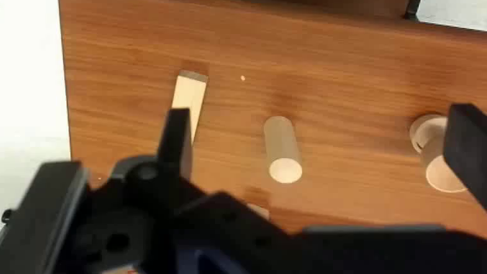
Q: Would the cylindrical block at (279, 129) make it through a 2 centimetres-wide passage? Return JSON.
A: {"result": false}
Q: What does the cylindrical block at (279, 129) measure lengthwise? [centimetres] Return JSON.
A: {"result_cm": 7.1}
